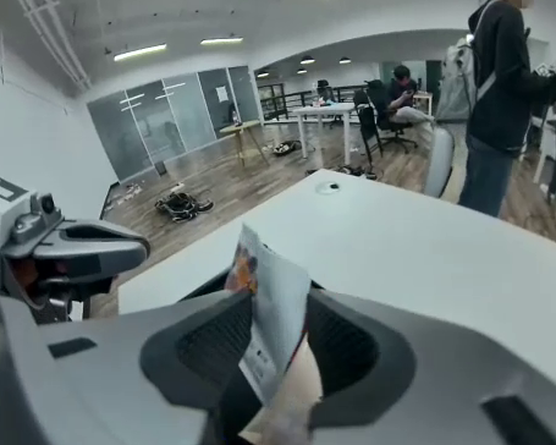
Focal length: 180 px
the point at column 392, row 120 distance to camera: 2064 mm
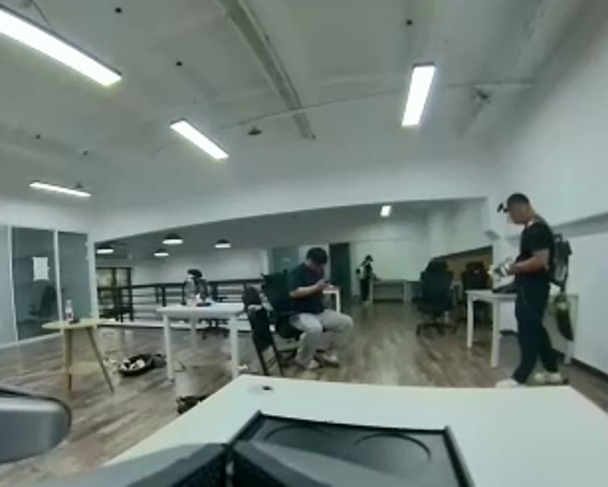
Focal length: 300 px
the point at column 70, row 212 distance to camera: 4964 mm
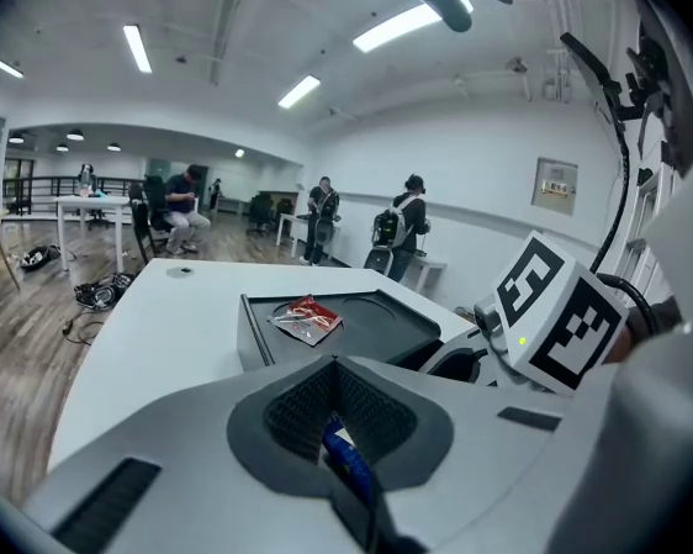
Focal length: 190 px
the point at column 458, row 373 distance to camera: 163 mm
